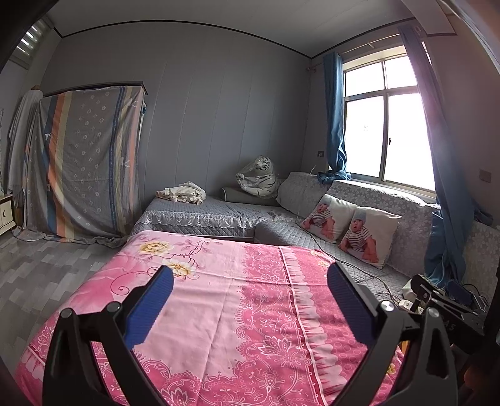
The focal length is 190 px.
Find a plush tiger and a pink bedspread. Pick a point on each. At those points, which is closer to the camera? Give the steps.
Plush tiger: pixel (257, 179), depth ~ 237.8 cm
Pink bedspread: pixel (250, 326), depth ~ 33.3 cm
Compare the depths: 33.3 < 237.8
Closer: pink bedspread
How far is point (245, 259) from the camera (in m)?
0.603
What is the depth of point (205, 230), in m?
1.501
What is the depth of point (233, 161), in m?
2.459
